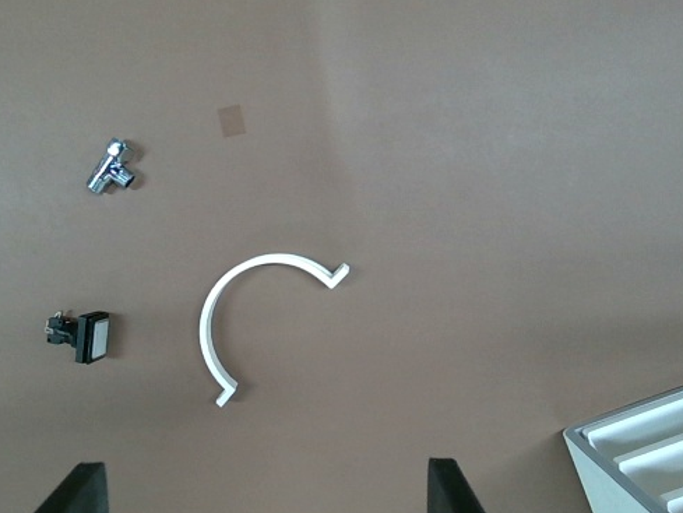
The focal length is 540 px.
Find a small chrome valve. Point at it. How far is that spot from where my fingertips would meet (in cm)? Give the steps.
Where the fingertips would meet: at (270, 470), depth ≈ 16.4 cm
Small chrome valve: at (119, 154), depth ≈ 55.2 cm
Ahead = object depth - fingertip depth = 55.2 - 16.4 = 38.8 cm
Right of the fingertips ≈ -17.9 cm
Down from the fingertips ≈ -17.6 cm
Total distance = sqrt(ahead^2 + right^2 + down^2) = sqrt(38.8^2 + (-17.9)^2 + (-17.6)^2) = 46.2 cm
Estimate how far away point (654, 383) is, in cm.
57.6
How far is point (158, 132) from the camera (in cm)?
56.0
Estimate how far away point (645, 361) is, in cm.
57.3
